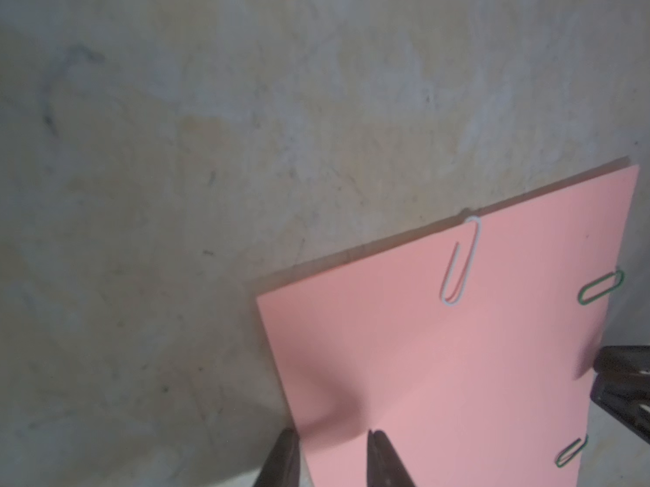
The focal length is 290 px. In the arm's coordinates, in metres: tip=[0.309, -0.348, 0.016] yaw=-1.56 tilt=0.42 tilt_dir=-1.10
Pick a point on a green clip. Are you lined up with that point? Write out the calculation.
Green clip: pixel (617, 274)
Spot straight below the gripper: (325, 440)
Error right in the image ~ 0.135 m
Error up in the image ~ 0.040 m
Image right, in the arm's axes = (cos(yaw), sin(yaw)) = (cos(-1.56), sin(-1.56)) = (0.011, -1.000)
Image up, in the arm's axes = (-sin(yaw), cos(yaw)) = (1.000, 0.011)
Move = error right * image right + error up * image up = 0.135 * (0.011, -1.000) + 0.040 * (1.000, 0.011) = (0.041, -0.135) m
Target = tip + move = (0.309, -0.348) + (0.041, -0.135) = (0.350, -0.483) m
Length of the move = sqrt(0.041**2 + (-0.135)**2) = 0.141 m
Lined up (within 0.02 m)? 0.141 >= 0.02, so no
